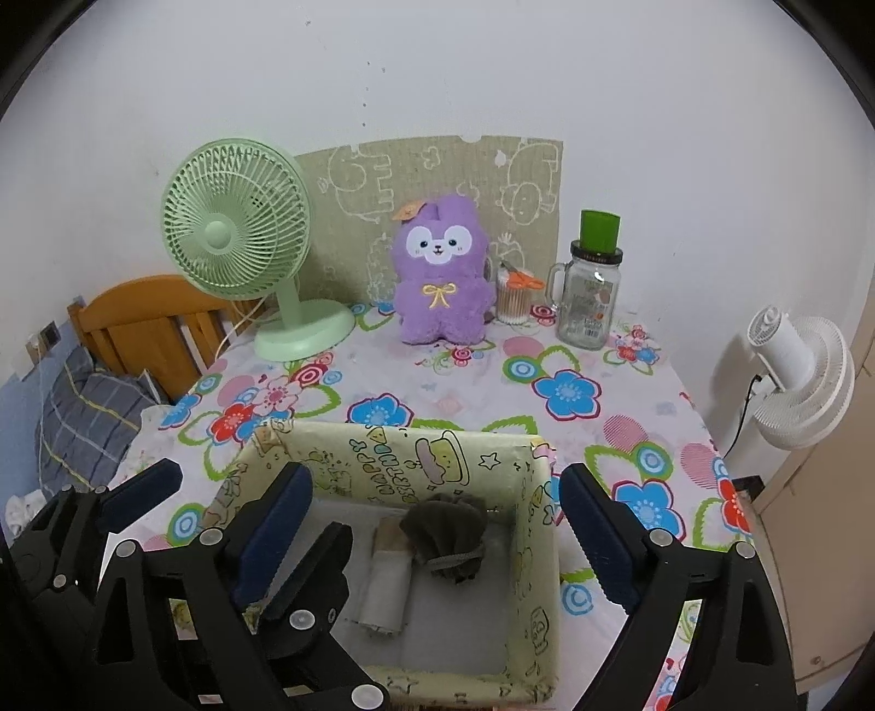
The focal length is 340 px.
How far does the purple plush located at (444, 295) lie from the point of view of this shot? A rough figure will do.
Approx. 43cm.

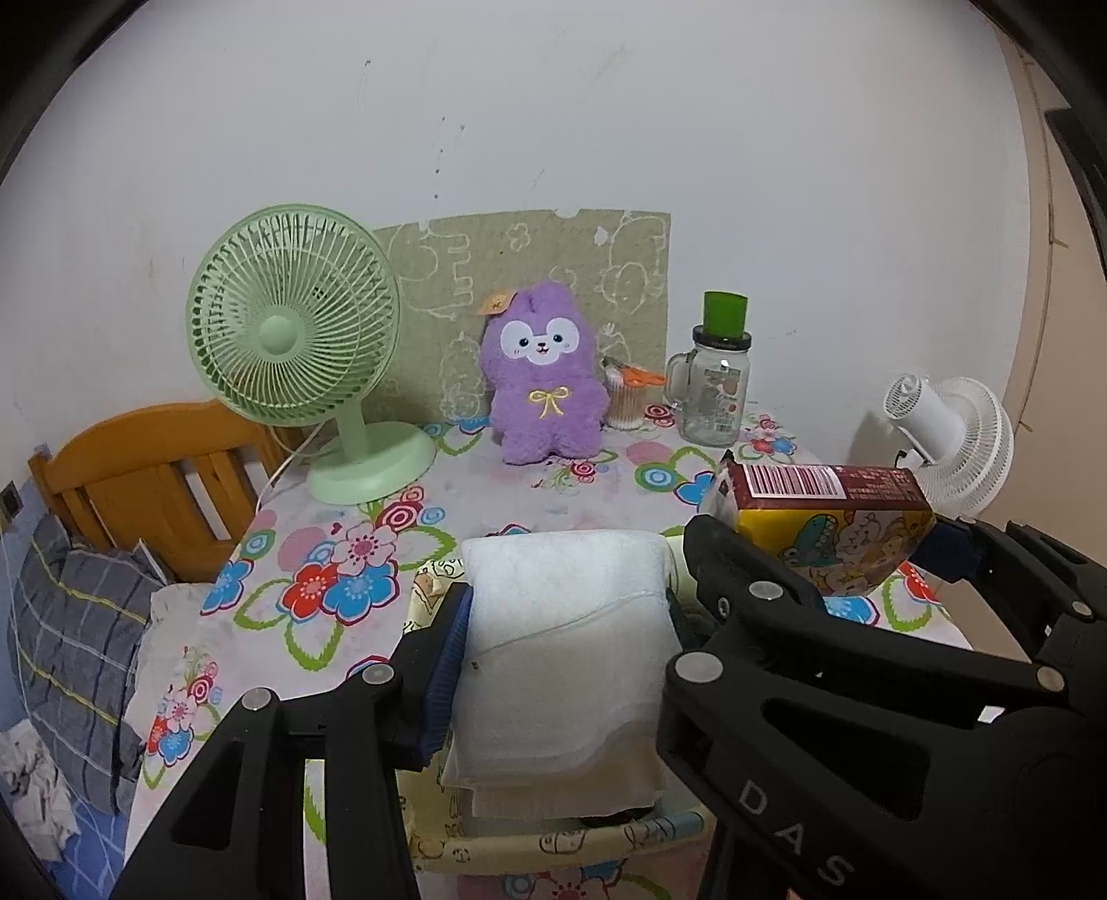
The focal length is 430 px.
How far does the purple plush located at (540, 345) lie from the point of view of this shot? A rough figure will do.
Approx. 46cm.

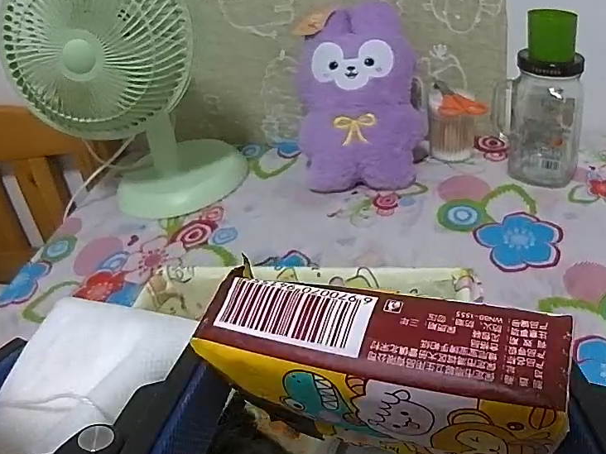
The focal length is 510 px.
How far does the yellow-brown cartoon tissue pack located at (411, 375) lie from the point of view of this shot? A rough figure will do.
Approx. 8cm.

